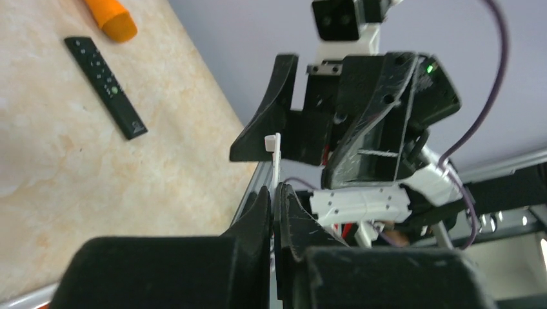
Would the black remote @ (80, 44) make it through a 6.2 cm-wide passage? Return JSON.
=> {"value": true}
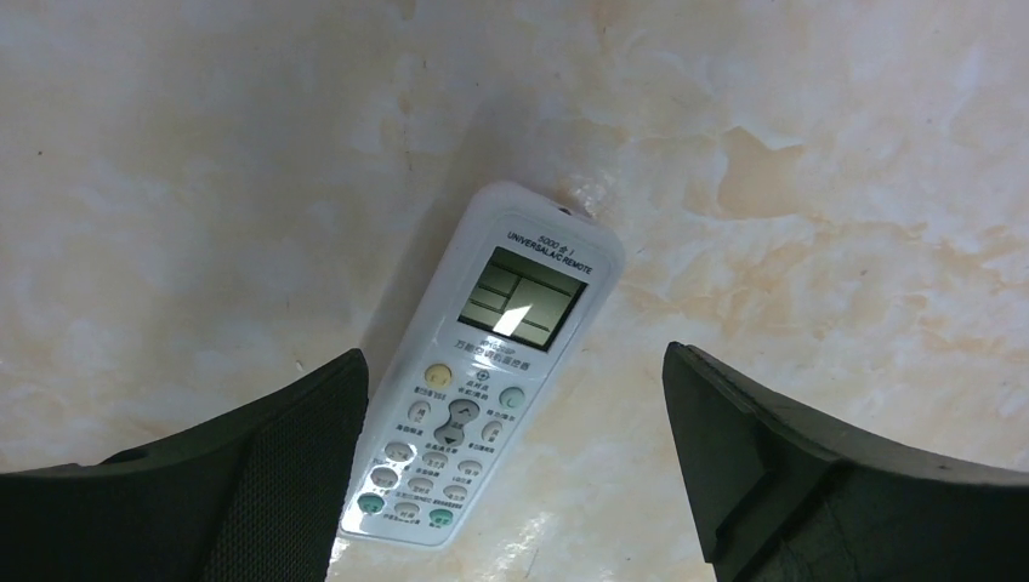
Would the glossy white plastic remote @ (527, 275) make it through a 7 cm-wide passage? Return JSON.
=> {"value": true}
